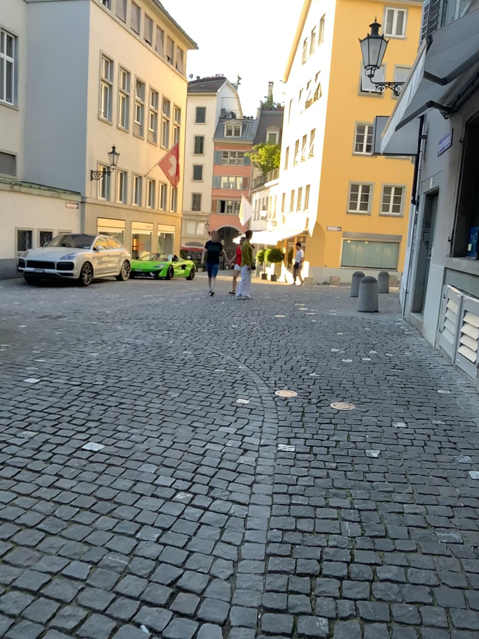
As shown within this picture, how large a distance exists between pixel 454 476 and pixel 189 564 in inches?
62.4

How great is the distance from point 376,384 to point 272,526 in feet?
8.48

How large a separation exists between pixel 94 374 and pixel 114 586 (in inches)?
112

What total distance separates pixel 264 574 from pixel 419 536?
29.0 inches

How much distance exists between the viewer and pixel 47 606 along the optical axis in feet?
5.86

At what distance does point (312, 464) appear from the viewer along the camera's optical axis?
10.0 feet

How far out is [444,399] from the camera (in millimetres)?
4301

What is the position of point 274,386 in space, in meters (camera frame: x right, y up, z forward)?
(0.31, -0.64, 4.61)

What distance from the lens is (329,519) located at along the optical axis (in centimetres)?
246

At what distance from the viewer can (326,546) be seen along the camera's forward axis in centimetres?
224

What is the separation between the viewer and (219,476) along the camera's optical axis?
285cm

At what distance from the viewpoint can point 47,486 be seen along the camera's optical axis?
2572mm

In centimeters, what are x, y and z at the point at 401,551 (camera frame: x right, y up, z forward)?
(67, -99, 220)

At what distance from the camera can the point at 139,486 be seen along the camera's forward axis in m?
2.66

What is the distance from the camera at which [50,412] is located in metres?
3.58

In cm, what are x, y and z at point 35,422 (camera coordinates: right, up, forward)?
(-129, -69, 338)

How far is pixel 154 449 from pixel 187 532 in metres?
0.88
